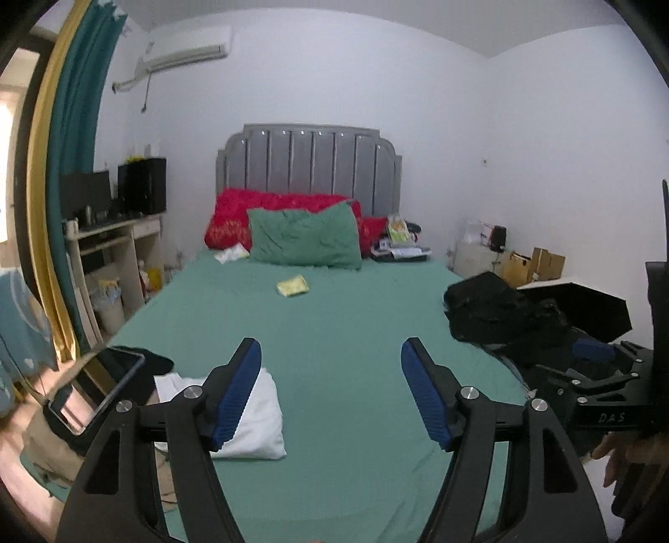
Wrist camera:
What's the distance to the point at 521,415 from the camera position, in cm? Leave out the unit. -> 6.9
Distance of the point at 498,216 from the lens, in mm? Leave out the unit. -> 2101
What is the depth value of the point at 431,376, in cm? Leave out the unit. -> 9.5
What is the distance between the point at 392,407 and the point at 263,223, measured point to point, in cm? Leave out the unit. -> 122.6
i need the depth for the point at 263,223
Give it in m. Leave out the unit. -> 1.431
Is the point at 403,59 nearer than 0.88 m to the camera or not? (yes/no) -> No
